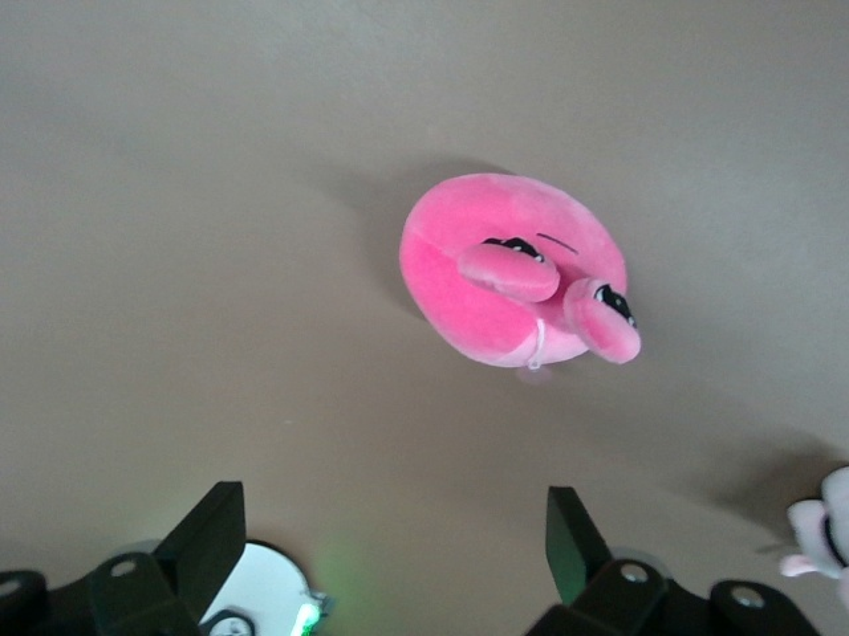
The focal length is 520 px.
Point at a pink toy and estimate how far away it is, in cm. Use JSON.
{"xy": [514, 272], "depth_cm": 30.0}
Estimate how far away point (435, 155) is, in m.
0.461
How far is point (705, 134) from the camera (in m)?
0.444
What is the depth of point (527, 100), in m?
0.441
